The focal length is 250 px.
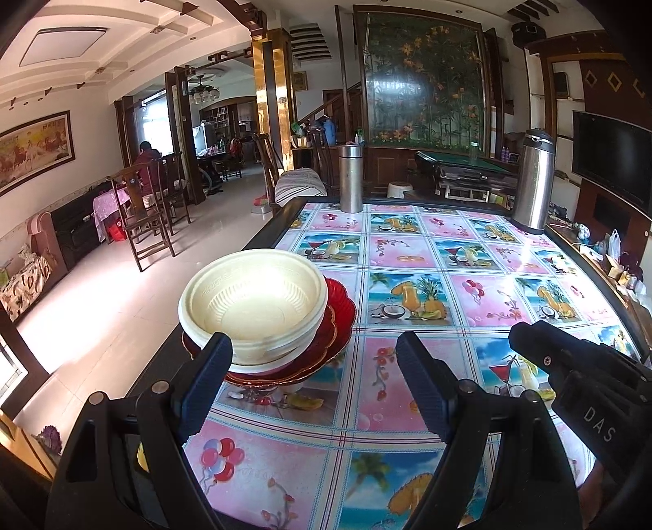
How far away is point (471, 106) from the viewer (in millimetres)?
2484

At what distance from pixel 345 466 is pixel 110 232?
4197 mm

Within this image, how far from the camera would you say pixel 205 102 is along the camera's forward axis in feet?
15.93

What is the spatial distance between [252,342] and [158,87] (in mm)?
5665

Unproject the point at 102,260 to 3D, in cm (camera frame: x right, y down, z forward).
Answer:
(-275.2, -8.8, 241.9)

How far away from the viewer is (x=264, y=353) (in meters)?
0.19

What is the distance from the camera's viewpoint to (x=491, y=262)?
1.384 ft

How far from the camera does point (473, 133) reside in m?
2.70

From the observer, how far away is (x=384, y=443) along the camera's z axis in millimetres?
178

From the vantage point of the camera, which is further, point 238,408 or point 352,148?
point 352,148

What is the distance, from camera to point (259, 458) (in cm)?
17.0

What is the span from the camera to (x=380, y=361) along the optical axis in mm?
268

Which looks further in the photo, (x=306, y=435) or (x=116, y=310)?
(x=116, y=310)

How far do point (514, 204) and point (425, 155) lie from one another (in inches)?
71.53

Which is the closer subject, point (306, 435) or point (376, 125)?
point (306, 435)

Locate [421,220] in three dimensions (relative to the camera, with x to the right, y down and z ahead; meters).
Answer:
(0.288, -0.123, 0.617)

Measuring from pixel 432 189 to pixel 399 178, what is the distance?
0.84 meters

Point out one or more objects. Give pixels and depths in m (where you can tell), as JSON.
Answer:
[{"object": "taller steel thermos", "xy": [532, 184]}, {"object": "steel flask", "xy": [351, 179], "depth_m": 0.646}, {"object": "table", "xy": [448, 285], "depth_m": 0.372}]
